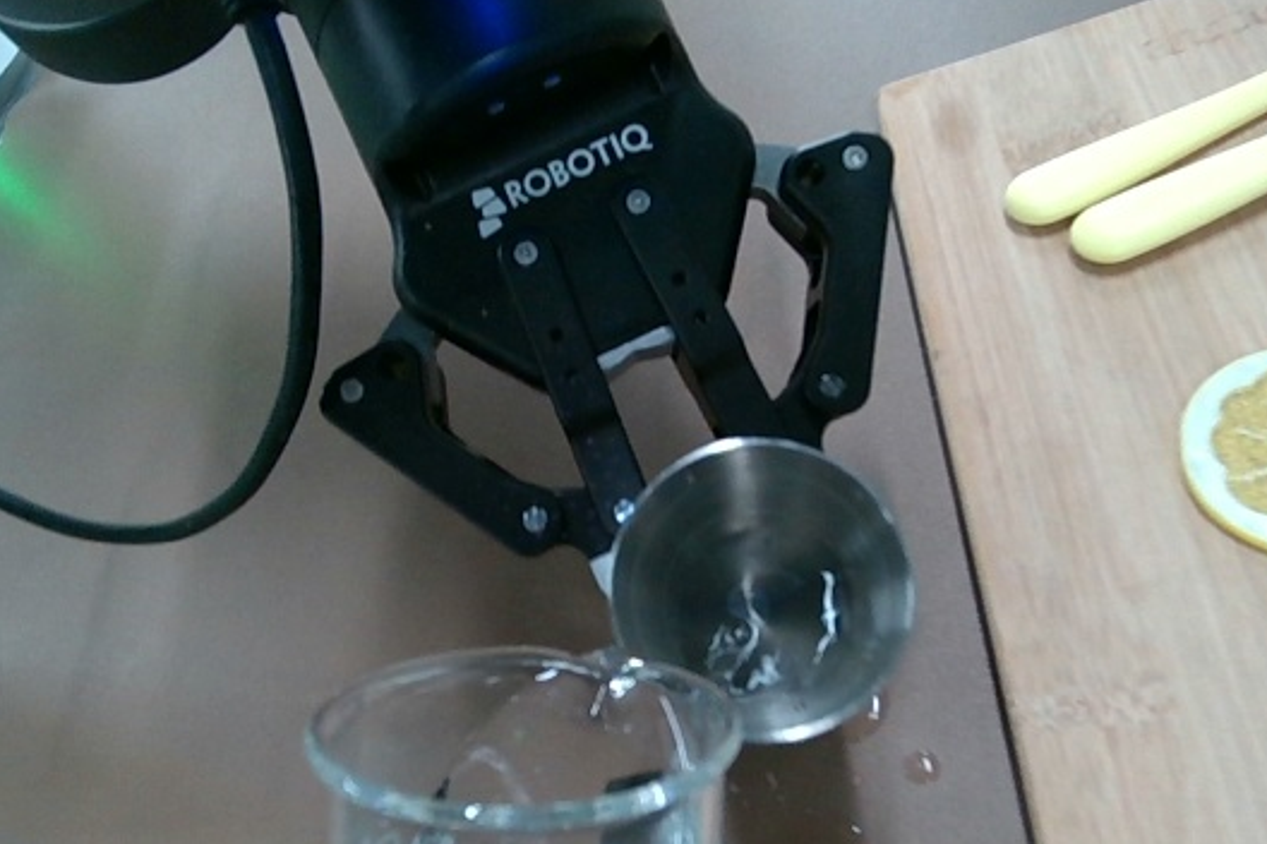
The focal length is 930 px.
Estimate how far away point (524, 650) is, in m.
0.23
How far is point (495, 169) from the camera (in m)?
0.18
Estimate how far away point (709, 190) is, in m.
0.18
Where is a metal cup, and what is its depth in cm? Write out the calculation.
Position in the image: (764, 581)
Opposite edges: (643, 492), (889, 672)
Size in pixels = √((889 − 643)² + (672 − 492)²) = 305 px
Physical size ≈ 5.3 cm
Depth = focal length × physical size / size in pixels = 930 × 5.3 / 305 = 16.2 cm
